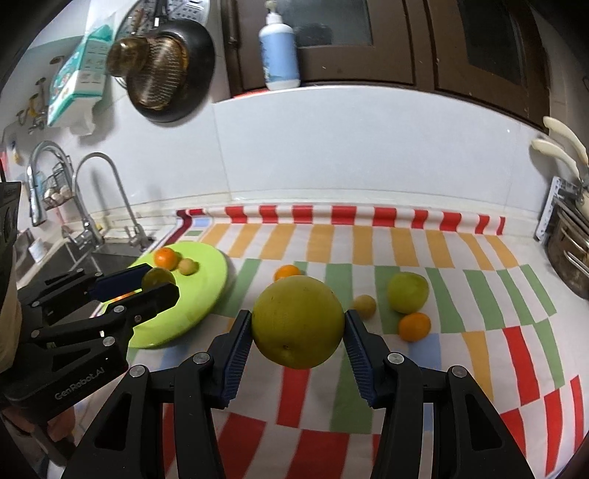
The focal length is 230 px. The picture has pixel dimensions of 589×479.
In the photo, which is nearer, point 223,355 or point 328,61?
point 223,355

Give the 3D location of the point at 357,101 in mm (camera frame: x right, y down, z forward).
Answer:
(95, -243, 294)

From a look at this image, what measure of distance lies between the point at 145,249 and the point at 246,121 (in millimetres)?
362

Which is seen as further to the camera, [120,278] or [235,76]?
[235,76]

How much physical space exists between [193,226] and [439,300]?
1.617 ft

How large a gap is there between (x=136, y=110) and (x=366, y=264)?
57.9cm

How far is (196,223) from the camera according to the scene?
0.48 m

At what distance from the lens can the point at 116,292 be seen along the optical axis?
13.1cm

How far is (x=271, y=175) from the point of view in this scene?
40.6 centimetres

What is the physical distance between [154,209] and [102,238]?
25.6cm

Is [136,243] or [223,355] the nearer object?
[223,355]

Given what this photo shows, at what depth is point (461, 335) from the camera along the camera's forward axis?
0.660 feet

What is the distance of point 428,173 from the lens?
13.36 inches

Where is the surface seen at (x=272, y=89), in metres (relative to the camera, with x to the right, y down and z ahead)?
(-0.043, -0.286, 0.319)

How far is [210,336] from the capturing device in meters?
0.24

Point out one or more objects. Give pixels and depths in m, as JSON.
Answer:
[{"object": "large yellow-green round citrus", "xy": [299, 321], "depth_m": 0.099}]

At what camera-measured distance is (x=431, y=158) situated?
1.055 feet

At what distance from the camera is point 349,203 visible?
0.39 m
